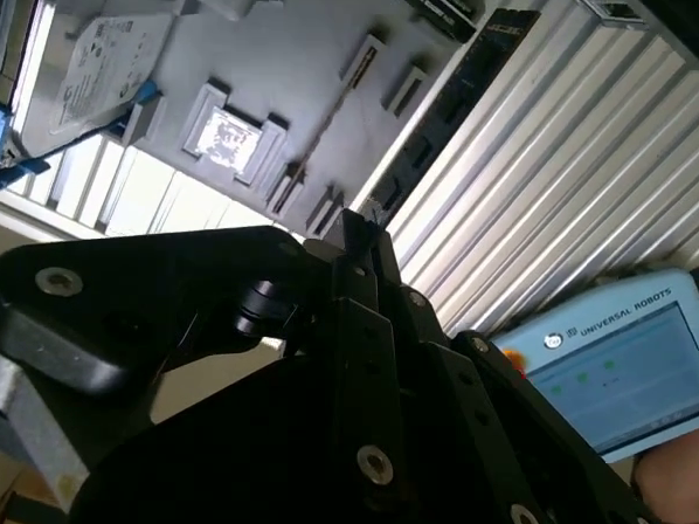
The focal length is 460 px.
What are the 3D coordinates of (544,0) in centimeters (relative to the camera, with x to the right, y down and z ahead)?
(13.0, -17.4, 30.5)

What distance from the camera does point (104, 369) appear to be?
6.3 cm

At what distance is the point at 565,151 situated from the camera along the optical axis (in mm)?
358

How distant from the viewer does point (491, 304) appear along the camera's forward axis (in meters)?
0.430

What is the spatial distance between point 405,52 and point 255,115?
0.113 m

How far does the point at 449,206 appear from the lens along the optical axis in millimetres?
379

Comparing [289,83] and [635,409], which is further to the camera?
[635,409]

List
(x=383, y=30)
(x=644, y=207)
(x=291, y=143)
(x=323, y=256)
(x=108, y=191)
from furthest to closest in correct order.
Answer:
(x=644, y=207)
(x=108, y=191)
(x=291, y=143)
(x=383, y=30)
(x=323, y=256)

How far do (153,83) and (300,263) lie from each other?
268mm

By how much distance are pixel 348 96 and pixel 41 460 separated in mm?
299

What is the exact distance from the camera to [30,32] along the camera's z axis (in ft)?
0.558

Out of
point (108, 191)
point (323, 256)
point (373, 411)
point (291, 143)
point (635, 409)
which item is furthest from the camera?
point (635, 409)

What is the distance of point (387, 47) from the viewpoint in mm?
308

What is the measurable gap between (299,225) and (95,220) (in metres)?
0.169

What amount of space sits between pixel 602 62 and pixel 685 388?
12.87 inches

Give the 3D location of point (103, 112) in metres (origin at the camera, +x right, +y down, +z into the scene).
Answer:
(-0.143, -0.087, 0.263)

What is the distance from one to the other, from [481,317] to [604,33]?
248 mm

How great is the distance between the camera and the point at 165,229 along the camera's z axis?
0.382 m

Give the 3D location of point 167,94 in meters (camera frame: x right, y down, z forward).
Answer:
(-0.127, -0.117, 0.319)

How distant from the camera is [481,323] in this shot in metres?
0.439

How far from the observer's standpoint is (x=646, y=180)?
37.3 centimetres

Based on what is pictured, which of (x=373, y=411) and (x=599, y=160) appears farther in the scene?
(x=599, y=160)

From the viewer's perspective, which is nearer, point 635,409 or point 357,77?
point 357,77
